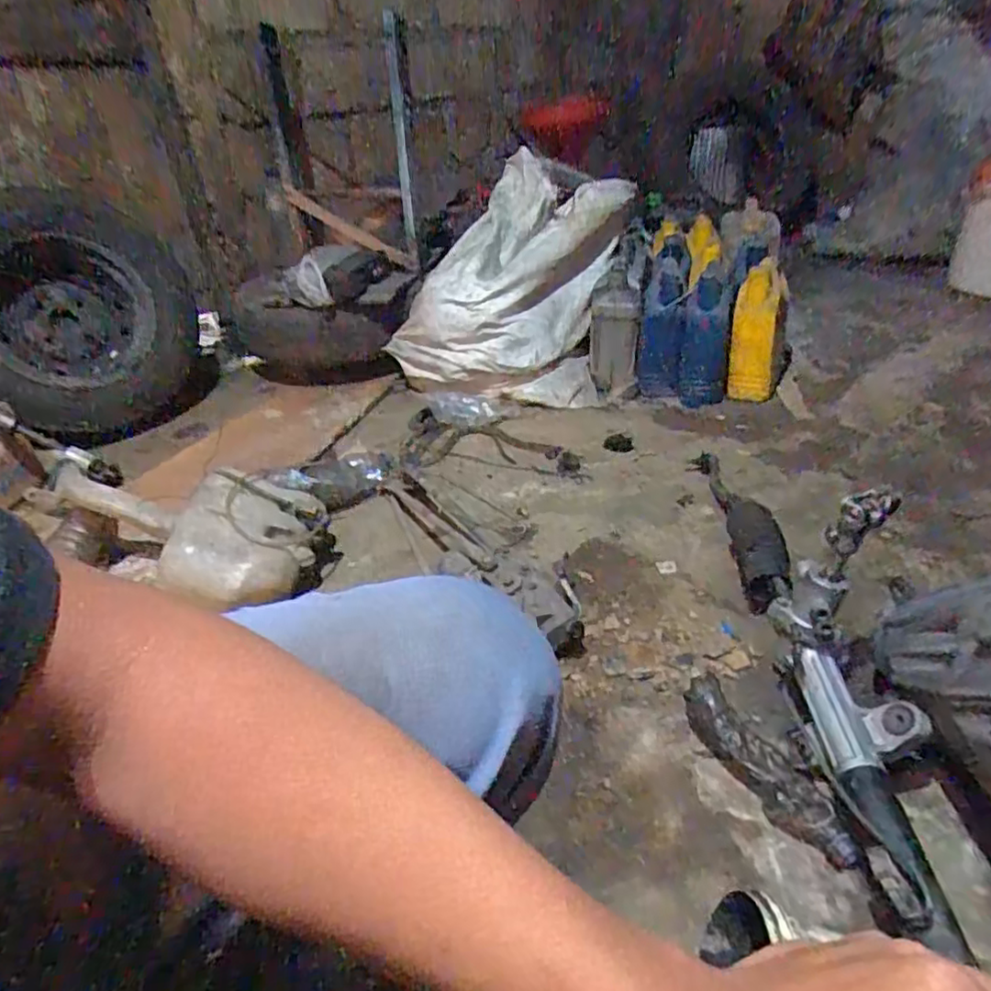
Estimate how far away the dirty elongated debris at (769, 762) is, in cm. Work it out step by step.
Opposite edges: (690, 680), (854, 869)
Real size: about 27.4 cm
Size in pixels = sqrt((854 - 690)^2 + (869 - 680)^2) = 250 px
Focal length: about 650 px
Depth = focal length * real size / size in pixels = 650 * 27.4 / 250 = 71.2 cm
